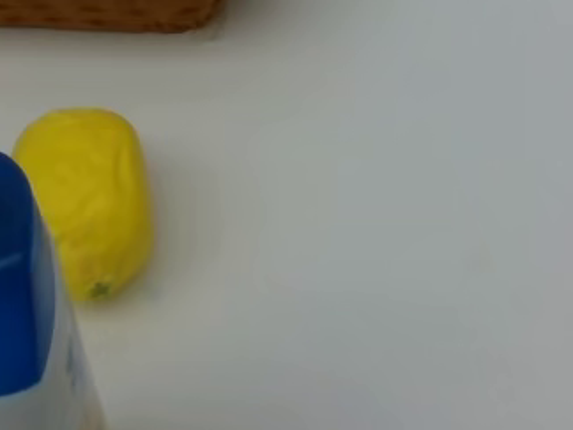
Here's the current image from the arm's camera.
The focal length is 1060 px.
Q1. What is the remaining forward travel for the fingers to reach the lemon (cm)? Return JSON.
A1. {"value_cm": 27.4}

